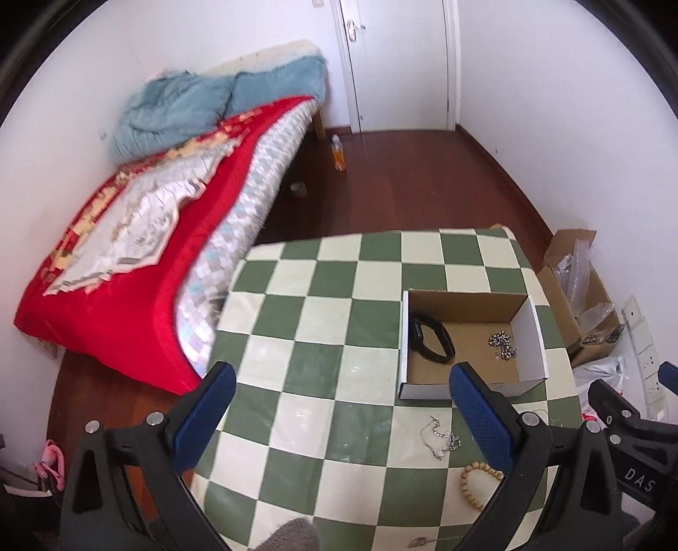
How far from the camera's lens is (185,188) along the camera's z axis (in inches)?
24.86

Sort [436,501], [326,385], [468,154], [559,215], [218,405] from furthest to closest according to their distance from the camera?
1. [468,154]
2. [559,215]
3. [326,385]
4. [436,501]
5. [218,405]

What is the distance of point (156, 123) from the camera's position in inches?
45.31

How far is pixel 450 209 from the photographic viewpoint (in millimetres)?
1170

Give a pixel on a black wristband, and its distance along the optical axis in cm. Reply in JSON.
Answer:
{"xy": [430, 338], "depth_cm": 33.7}

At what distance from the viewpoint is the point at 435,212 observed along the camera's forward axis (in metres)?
1.165

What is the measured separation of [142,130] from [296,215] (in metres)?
1.354

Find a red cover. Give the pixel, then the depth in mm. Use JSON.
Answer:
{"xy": [139, 272], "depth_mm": 432}

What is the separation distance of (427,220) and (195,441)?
4.000 feet

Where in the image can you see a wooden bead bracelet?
[479,483]

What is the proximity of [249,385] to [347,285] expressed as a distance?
21.5 centimetres

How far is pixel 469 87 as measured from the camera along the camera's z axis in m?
1.334

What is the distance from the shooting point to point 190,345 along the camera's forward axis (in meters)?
0.398

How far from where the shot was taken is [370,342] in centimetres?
35.1

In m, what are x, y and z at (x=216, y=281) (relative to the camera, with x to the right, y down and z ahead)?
(-0.245, -0.012, 0.472)

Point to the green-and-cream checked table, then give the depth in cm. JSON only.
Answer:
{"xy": [321, 297], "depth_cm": 40.8}

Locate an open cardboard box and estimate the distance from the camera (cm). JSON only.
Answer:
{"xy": [538, 338], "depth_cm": 24.1}

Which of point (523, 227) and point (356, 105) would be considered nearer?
point (523, 227)

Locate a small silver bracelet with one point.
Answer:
(440, 436)

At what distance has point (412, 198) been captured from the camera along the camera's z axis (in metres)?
1.253

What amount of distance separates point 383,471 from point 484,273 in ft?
1.112

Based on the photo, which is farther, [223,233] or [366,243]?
[223,233]

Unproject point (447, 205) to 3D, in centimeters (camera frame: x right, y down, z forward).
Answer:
(54.0, -41.4, 119.1)
